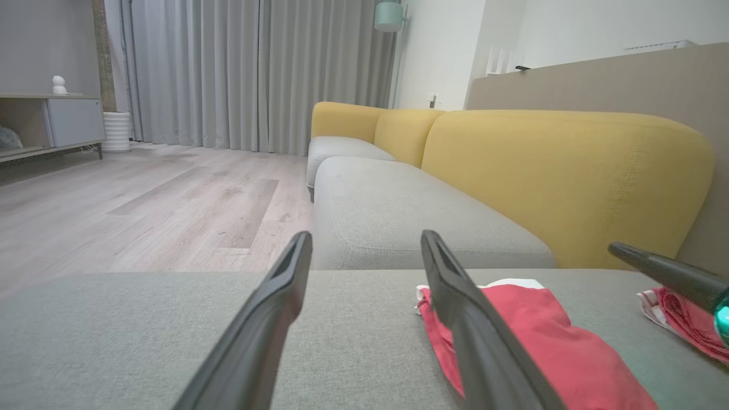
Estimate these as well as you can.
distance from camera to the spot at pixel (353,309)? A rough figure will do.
Close to 0.30 m.
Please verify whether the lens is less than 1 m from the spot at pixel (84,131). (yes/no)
No.
